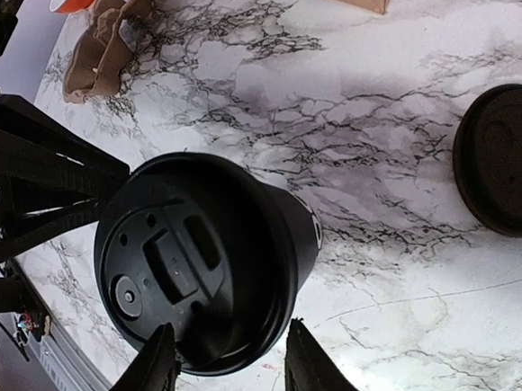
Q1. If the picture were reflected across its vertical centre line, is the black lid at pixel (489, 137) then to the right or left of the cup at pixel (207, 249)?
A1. left

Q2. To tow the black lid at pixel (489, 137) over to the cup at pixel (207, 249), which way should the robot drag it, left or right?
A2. left

